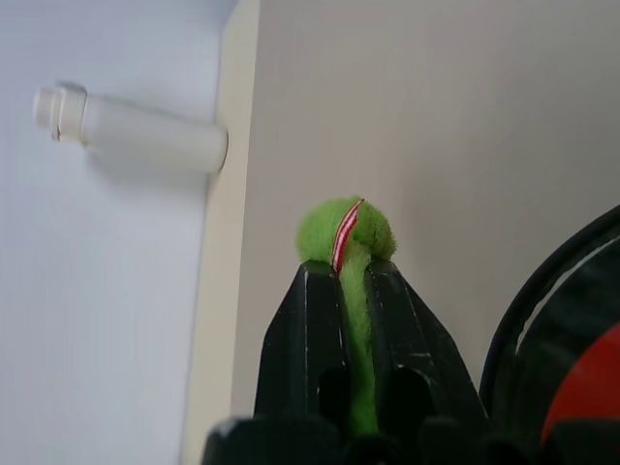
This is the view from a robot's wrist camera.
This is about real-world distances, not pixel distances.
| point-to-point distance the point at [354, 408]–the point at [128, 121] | 47.3 centimetres |
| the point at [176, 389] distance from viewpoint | 56.7 centimetres |
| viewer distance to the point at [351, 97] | 28.1 centimetres |
